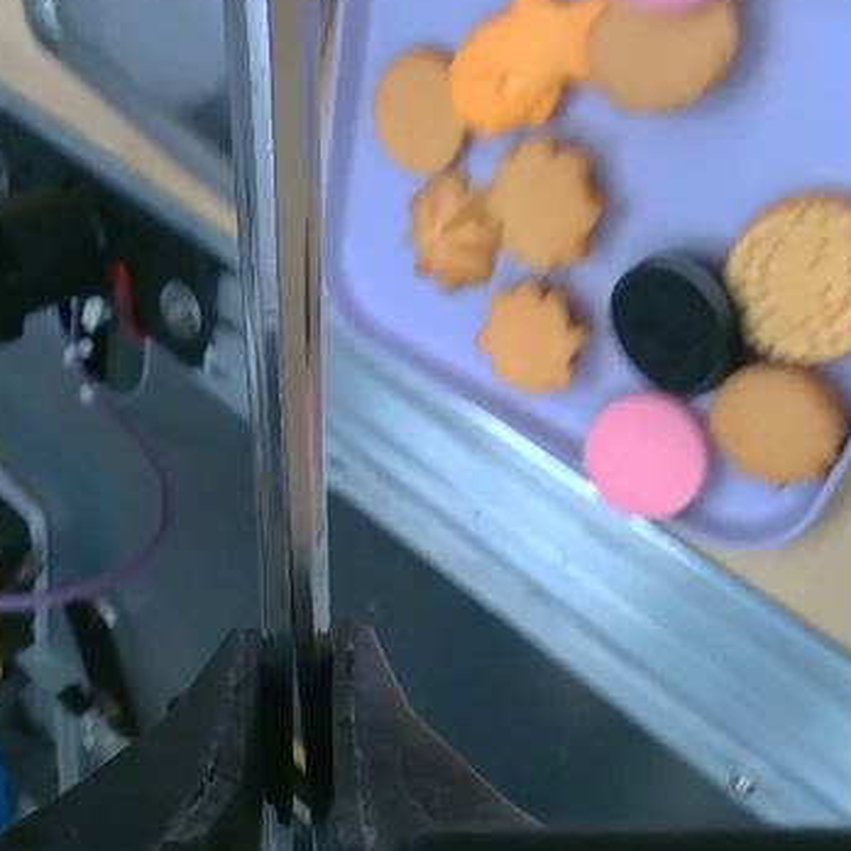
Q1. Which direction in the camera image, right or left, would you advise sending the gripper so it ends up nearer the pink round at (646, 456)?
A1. right

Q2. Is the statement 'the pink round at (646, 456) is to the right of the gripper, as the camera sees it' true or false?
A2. true

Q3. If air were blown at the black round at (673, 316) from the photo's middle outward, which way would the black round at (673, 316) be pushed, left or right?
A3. right

